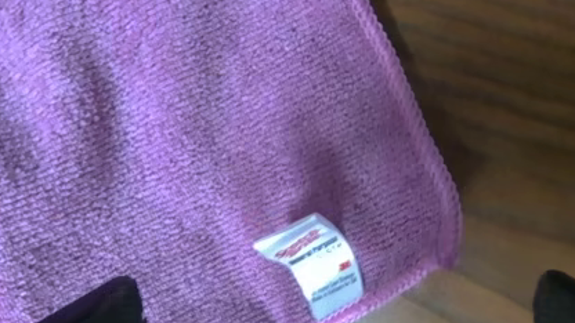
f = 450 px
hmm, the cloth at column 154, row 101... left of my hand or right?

Left

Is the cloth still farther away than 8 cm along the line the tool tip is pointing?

No

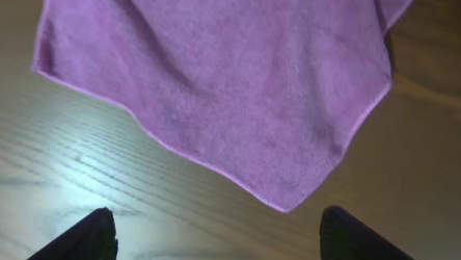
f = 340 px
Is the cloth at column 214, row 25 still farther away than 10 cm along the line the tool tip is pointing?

Yes

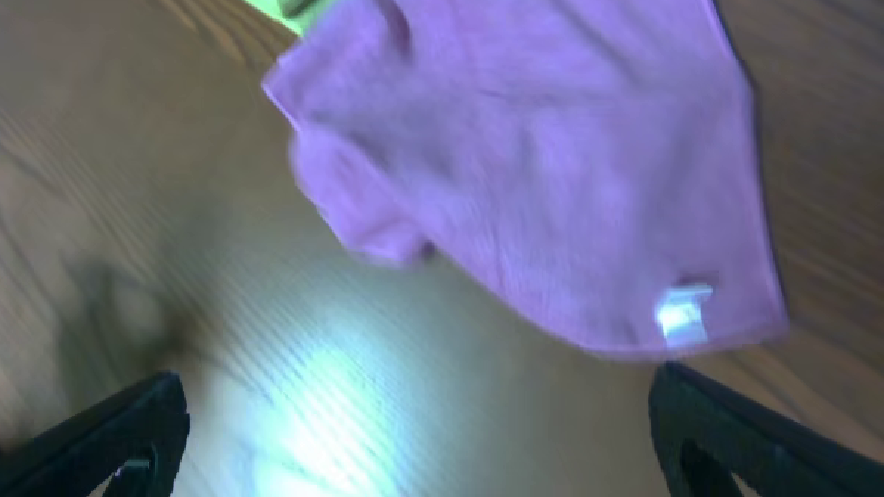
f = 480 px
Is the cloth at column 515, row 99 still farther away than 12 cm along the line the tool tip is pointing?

Yes

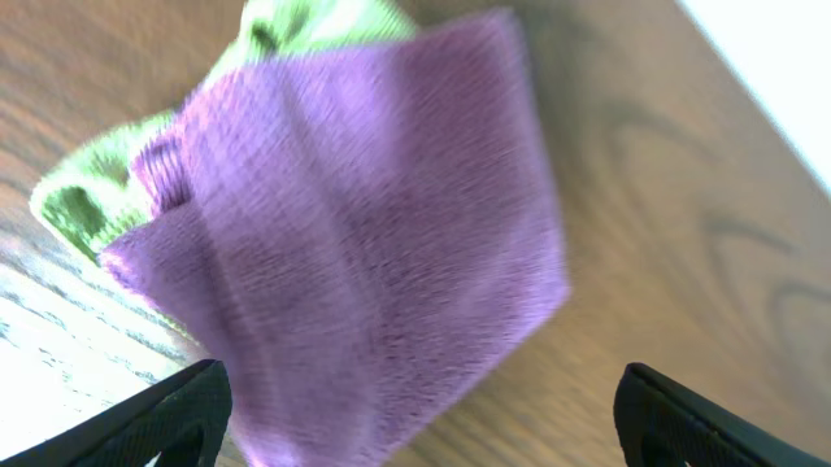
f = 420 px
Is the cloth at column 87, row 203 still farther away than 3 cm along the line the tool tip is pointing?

Yes

